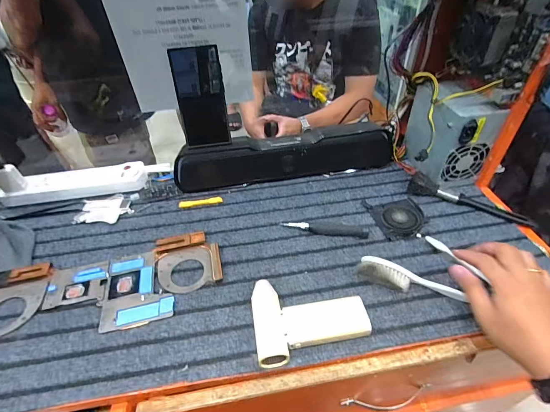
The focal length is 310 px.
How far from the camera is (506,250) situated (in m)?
0.367

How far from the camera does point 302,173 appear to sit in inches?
24.36

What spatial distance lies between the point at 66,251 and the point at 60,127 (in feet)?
2.217

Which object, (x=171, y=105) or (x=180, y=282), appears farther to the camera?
(x=171, y=105)

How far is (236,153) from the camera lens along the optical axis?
1.922 feet

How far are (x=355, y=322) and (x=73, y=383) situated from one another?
343mm

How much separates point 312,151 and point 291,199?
10.1 centimetres

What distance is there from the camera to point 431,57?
580 mm

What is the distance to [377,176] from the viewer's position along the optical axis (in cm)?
62.5

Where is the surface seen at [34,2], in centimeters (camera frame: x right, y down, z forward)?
(-53.8, -45.5, 70.4)

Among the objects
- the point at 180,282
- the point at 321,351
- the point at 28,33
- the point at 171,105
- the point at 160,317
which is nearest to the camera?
the point at 321,351

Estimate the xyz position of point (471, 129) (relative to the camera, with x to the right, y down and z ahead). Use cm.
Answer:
(31.8, -12.4, 49.9)

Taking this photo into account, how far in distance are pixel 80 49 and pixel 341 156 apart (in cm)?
122.7

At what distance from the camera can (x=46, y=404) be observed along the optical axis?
35.5 cm

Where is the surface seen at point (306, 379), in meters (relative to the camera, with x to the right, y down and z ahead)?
(0.037, 0.202, 0.356)

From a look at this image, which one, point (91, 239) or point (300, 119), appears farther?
point (300, 119)

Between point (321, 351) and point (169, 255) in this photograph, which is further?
point (169, 255)

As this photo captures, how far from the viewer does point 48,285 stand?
458 millimetres

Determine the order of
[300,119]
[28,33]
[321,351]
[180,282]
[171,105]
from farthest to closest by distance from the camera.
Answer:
[300,119]
[28,33]
[171,105]
[180,282]
[321,351]

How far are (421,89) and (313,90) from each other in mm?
590

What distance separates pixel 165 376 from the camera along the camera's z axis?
0.365 meters

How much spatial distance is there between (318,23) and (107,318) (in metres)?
1.036

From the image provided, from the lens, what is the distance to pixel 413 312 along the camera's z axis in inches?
16.01
